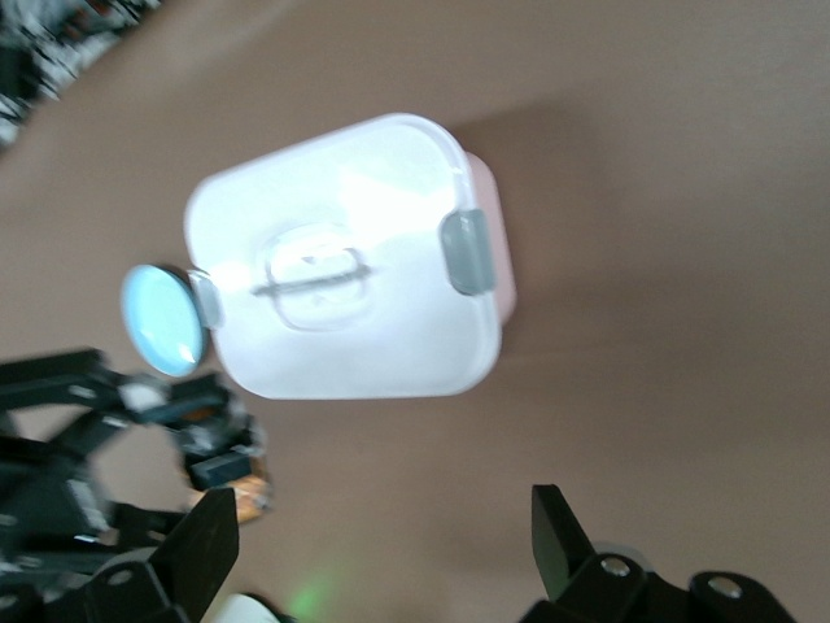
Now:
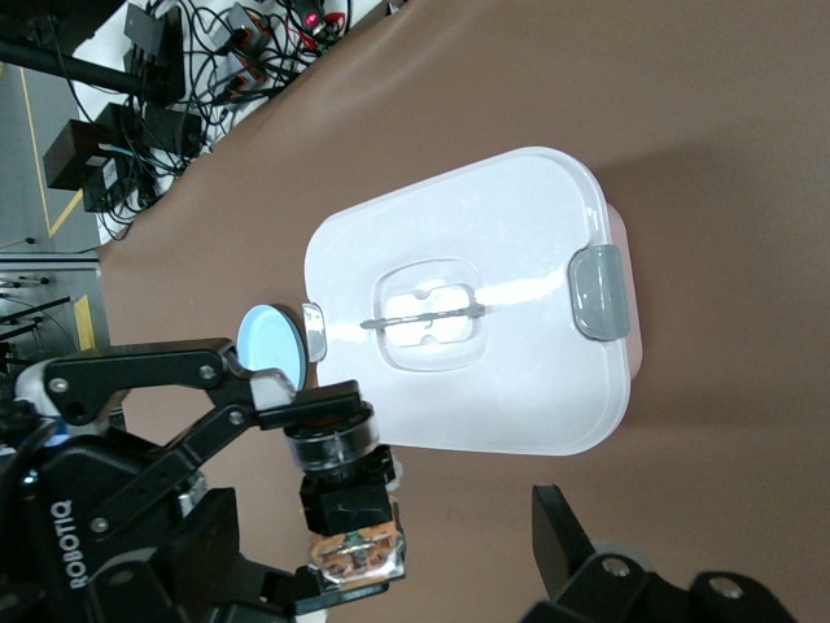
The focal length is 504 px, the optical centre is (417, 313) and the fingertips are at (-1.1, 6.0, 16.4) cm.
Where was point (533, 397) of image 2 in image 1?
[418, 348]
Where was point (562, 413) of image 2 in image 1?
[444, 360]
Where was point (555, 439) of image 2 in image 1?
[439, 382]
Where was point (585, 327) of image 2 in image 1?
[458, 284]
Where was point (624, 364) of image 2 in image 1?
[495, 312]
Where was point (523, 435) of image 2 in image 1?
[412, 382]
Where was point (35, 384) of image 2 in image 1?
out of view
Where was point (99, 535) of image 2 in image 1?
[9, 528]
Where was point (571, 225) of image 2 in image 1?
[440, 191]
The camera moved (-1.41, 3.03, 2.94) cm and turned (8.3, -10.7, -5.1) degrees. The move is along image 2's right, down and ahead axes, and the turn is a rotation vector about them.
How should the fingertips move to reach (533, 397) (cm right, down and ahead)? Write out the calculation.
In image 1: (418, 348)
Lens distortion: small
Corrected for the turn = (418, 348) rotated by (-8.3, 10.7, 5.1) degrees = (508, 428)
Shift in y = 428 − 397 = 31 px
Pixels from centre = 428 − 313 = 115 px
Depth = (focal length × move down − pixels from centre × move ahead) / shift = (504 × 3.03 − 115 × 2.94) / 31 = (1527.12 − 338.1) / 31 = 1189.02 / 31 = 38.4 cm
Right of the camera = (x − centre x) × depth / focal length = (533 − 417) × 38.4 / 504 = 8.8 cm
Down from the camera = (y − centre y) × depth / focal length = (397 − 313) × 38.4 / 504 = 6.4 cm
Offset = (right, down, depth) − fingertips = (8.8, 6.4, 38.4) − (-1.1, 6.0, 16.4) = (9.9, 0.4, 22.0) cm
Between the fingers? no
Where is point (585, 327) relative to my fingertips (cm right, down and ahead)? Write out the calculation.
In image 1: (458, 284)
Lens distortion: small
Corrected for the turn = (458, 284) rotated by (-8.3, 10.7, 5.1) degrees = (555, 366)
Shift in y = 366 − 327 = 39 px
Pixels from centre = 366 − 313 = 53 px
Depth = (focal length × move down − pixels from centre × move ahead) / shift = (504 × 3.03 − 53 × 2.94) / 39 = (1527.12 − 155.82) / 39 = 1371.3 / 39 = 35.2 cm
Right of the camera = (x − centre x) × depth / focal length = (585 − 417) × 35.2 / 504 = 11.7 cm
Down from the camera = (y − centre y) × depth / focal length = (327 − 313) × 35.2 / 504 = 1.0 cm
Offset = (right, down, depth) − fingertips = (11.7, 1.0, 35.2) − (-1.1, 6.0, 16.4) = (12.8, -5.0, 18.8) cm
Between the fingers? no
